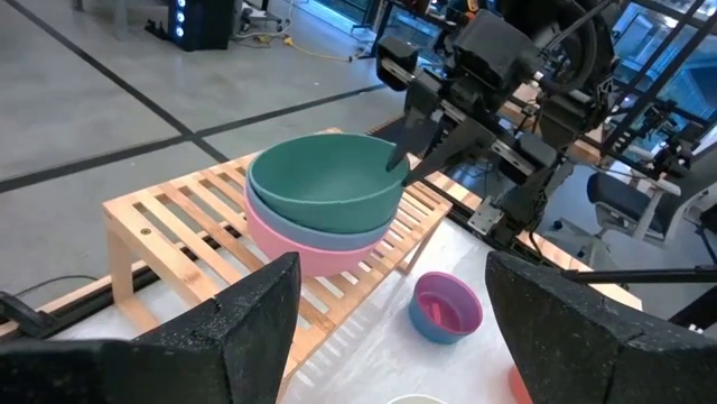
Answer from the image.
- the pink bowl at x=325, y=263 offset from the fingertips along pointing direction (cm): 19.6
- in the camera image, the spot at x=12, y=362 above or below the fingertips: below
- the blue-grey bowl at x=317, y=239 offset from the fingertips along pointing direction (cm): 18.1
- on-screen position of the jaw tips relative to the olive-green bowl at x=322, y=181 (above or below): below
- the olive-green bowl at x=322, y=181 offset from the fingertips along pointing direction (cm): 28.5
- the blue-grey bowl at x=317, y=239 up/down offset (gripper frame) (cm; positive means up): -7.5
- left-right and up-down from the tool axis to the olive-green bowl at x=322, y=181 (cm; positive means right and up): (-5.5, -5.4)
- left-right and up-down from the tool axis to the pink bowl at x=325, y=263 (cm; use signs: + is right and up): (-4.4, -10.6)
